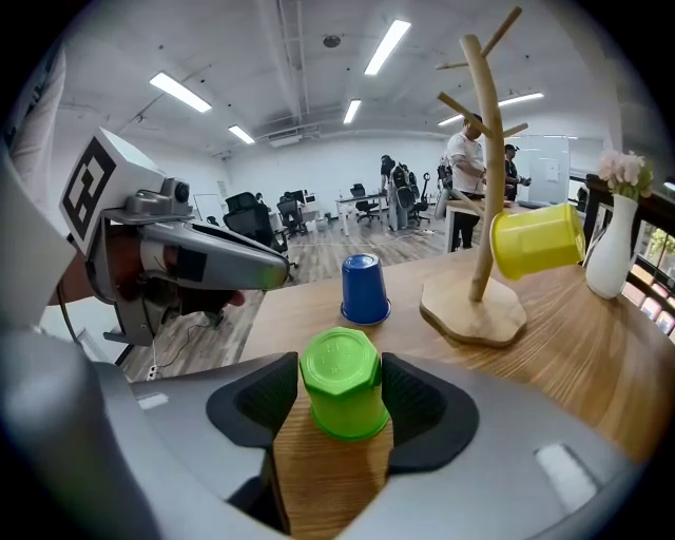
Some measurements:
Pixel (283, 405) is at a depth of 7.2 cm.
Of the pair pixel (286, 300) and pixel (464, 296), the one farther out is pixel (286, 300).
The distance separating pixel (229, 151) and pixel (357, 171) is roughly 408.7 cm.
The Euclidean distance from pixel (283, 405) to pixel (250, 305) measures 190.6 cm.
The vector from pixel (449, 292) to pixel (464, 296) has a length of 2.2 cm.
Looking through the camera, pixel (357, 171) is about 449.4 cm away.
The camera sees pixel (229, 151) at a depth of 363.5 cm.
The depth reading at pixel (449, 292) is 20.8 cm.
